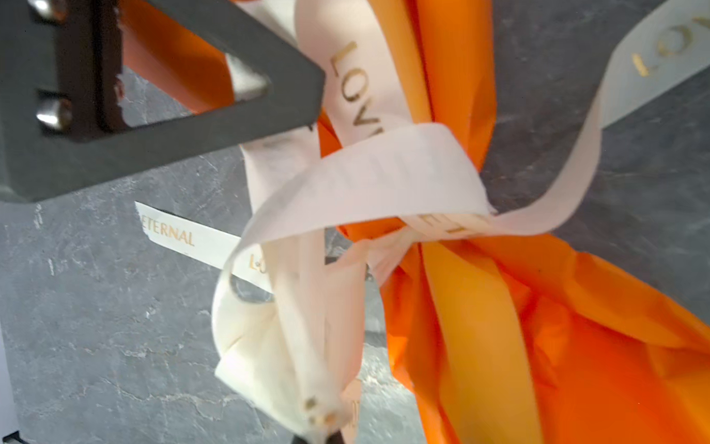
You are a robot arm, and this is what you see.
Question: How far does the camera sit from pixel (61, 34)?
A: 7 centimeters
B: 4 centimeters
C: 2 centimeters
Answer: A

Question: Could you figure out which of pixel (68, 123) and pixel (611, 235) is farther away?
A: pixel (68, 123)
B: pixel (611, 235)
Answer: B

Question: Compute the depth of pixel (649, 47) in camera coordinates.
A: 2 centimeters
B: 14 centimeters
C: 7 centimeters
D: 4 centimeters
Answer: B

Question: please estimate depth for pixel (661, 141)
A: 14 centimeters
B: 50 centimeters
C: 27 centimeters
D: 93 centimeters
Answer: A

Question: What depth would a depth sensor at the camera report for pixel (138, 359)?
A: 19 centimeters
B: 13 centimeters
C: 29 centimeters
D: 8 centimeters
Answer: C

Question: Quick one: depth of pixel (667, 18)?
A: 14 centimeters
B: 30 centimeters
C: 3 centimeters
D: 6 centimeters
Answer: A

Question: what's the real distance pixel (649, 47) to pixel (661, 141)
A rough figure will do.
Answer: 3 centimeters

